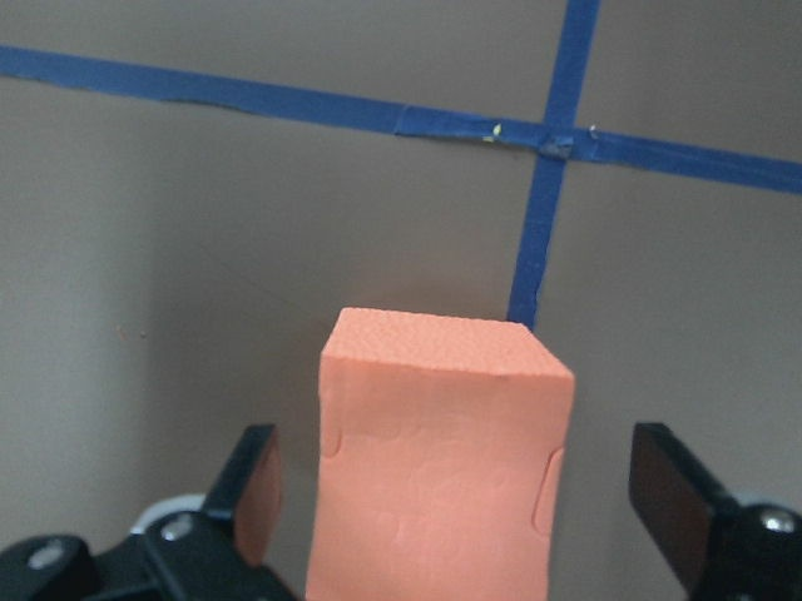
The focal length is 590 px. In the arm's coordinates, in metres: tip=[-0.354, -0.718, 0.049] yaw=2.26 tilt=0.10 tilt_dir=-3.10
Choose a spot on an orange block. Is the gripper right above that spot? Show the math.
Orange block: at (439, 465)
Where the gripper would land: (453, 440)
Offset right in the image ≈ -0.006 m
Offset up in the image ≈ 0.004 m
Image right, in the arm's axes = (cos(yaw), sin(yaw)) = (cos(2.26), sin(2.26)) = (-0.636, 0.772)
Image up, in the arm's axes = (-sin(yaw), cos(yaw)) = (-0.772, -0.636)
Move = offset right * image right + offset up * image up = -0.006 * (-0.636, 0.772) + 0.004 * (-0.772, -0.636) = (0.001, -0.007) m
Goal = tip + move = (-0.354, -0.718) + (0.001, -0.007) = (-0.353, -0.725) m
Distance to move = sqrt(0.001^2 + (-0.007)^2) = 0.007 m
Lined up (within 0.02 m)? 0.007 < 0.02, so yes
